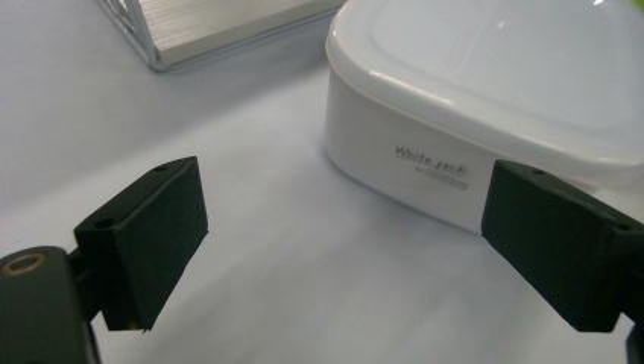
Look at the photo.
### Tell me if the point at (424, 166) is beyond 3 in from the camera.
yes

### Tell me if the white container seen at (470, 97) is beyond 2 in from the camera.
yes

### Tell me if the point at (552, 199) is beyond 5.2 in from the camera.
no

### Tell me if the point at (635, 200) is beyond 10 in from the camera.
no

